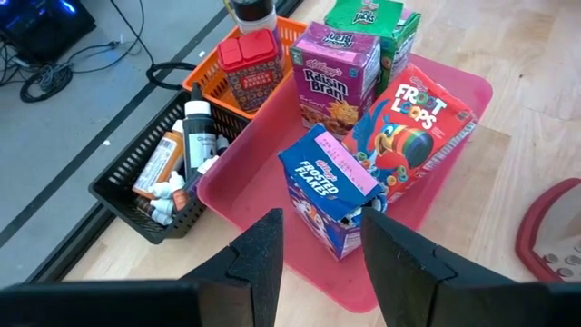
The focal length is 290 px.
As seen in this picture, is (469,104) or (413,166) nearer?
(413,166)

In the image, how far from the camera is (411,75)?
0.841 ft

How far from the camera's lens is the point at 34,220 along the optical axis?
131.9cm

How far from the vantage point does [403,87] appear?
260 mm

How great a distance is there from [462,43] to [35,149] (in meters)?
1.943

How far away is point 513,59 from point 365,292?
1.145 feet

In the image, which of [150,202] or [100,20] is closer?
[150,202]

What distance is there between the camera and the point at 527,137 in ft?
1.058

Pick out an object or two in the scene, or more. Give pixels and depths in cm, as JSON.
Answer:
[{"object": "black basket", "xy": [155, 183], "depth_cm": 31.6}, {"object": "orange basket", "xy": [208, 73], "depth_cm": 37.0}]

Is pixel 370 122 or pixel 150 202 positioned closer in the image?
pixel 370 122

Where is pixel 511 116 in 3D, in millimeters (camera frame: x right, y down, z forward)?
(253, -58, 337)

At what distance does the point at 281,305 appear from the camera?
0.918ft

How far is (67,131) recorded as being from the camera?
1550 mm

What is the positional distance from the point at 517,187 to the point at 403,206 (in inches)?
4.72

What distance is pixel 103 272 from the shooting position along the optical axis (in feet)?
1.036

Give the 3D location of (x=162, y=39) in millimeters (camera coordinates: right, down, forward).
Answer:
(-800, -782, 1797)

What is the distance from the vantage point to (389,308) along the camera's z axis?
8.1cm

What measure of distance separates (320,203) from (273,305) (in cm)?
11.4
